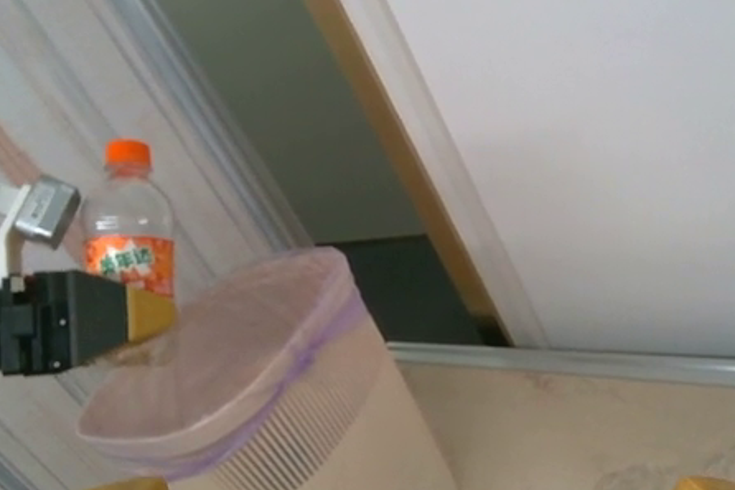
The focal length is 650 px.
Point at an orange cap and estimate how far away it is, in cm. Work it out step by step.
Position in the image: (124, 152)
Endpoints: (106, 151), (148, 153)
Span in pixels = √((148 − 106)² + (153 − 151)²) = 42 px
Real span ≈ 2.8 cm
Distance from the camera = focal length × real span / span in pixels = 650 × 2.8 / 42 = 43.3 cm
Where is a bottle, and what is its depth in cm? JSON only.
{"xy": [127, 218], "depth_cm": 42.9}
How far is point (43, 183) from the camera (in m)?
0.424
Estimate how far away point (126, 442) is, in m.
0.497
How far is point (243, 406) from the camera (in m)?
0.481
